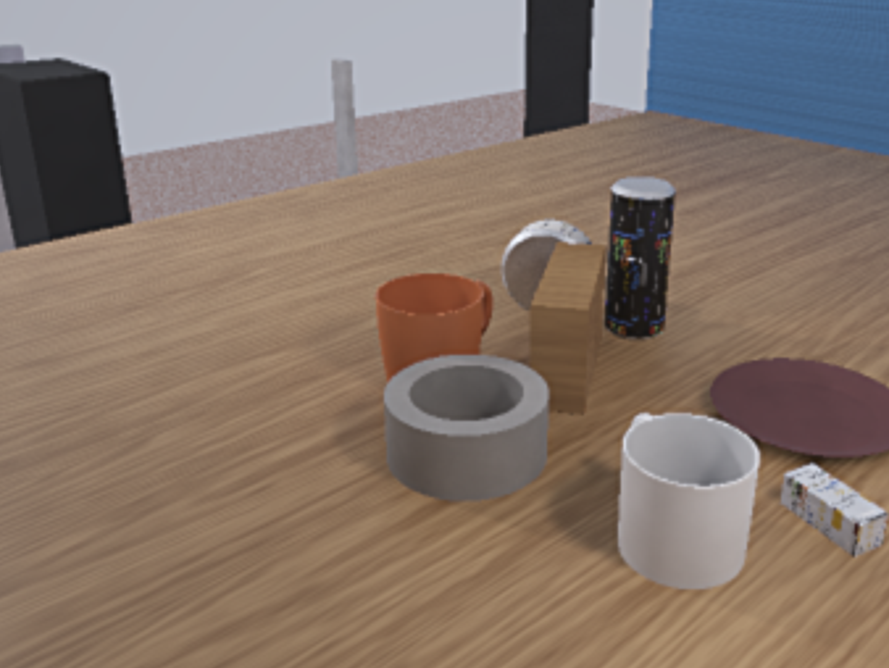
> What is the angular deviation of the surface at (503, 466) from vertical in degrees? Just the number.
0
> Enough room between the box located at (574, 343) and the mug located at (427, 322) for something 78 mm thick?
no
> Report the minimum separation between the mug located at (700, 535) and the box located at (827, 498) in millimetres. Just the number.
44
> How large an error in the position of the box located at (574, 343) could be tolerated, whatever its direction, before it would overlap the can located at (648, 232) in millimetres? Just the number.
9
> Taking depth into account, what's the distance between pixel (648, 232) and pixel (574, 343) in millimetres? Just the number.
145
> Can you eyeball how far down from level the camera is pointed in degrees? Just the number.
25
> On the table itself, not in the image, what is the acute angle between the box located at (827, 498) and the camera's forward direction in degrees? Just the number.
25
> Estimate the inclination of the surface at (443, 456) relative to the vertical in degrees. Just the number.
0
